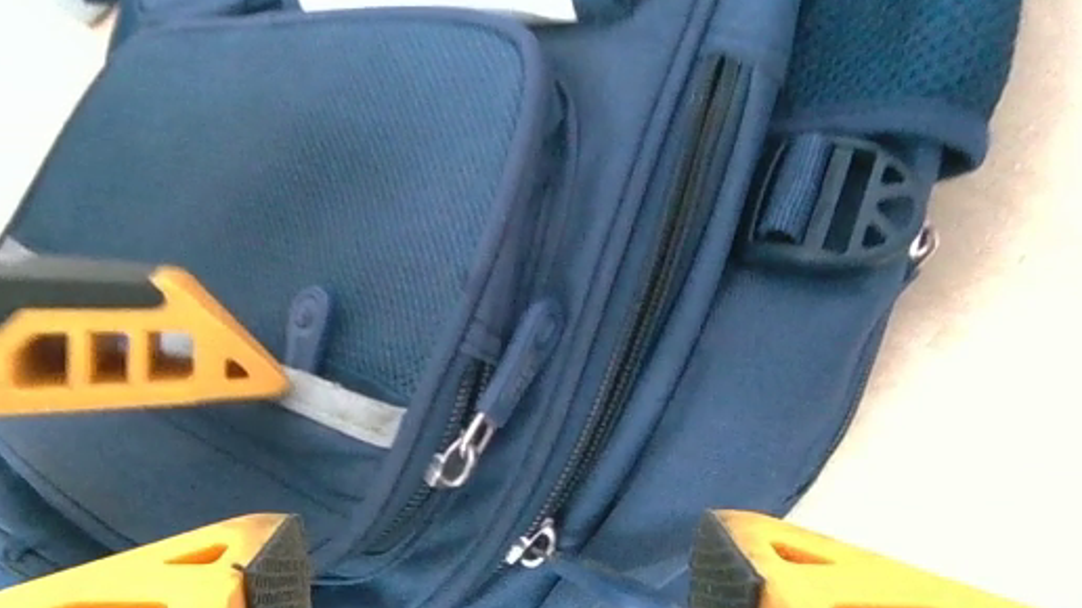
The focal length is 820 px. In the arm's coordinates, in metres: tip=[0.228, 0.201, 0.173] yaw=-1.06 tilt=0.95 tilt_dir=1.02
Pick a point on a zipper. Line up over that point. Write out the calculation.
Zipper: at (720, 80)
Going straight down, the gripper lands at: (841, 546)
Offset right in the image ≈ 0.009 m, after correcting for the viewing angle (in raw pixels, the point is left of the landing spot)
Offset up in the image ≈ 0.094 m
Image right, in the arm's axes = (cos(yaw), sin(yaw)) = (cos(-1.06), sin(-1.06)) = (0.489, -0.872)
Image up, in the arm's axes = (-sin(yaw), cos(yaw)) = (0.872, 0.489)
Move = offset right · image right + offset up · image up = 0.009 · (0.489, -0.872) + 0.094 · (0.872, 0.489) = (0.086, 0.038) m
Goal = tip + move = (0.228, 0.201) + (0.086, 0.038) = (0.314, 0.239) m
Distance to move = √(0.086² + 0.038²) = 0.094 m
Lined up already (within 0.02 m)? 0.094 ≥ 0.02, so no
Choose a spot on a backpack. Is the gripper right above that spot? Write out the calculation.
Backpack: at (548, 101)
Going straight down, the gripper lands at: (841, 546)
Offset right in the image ≈ -0.022 m
Offset up in the image ≈ 0.090 m
Image right, in the arm's axes = (cos(yaw), sin(yaw)) = (cos(-1.06), sin(-1.06)) = (0.489, -0.872)
Image up, in the arm's axes = (-sin(yaw), cos(yaw)) = (0.872, 0.489)
Move = offset right · image right + offset up · image up = -0.022 · (0.489, -0.872) + 0.090 · (0.872, 0.489) = (0.068, 0.063) m
Goal = tip + move = (0.228, 0.201) + (0.068, 0.063) = (0.296, 0.264) m
Distance to move = √(0.068² + 0.063²) = 0.093 m
Lined up (within 0.02 m)? 0.093 ≥ 0.02, so no
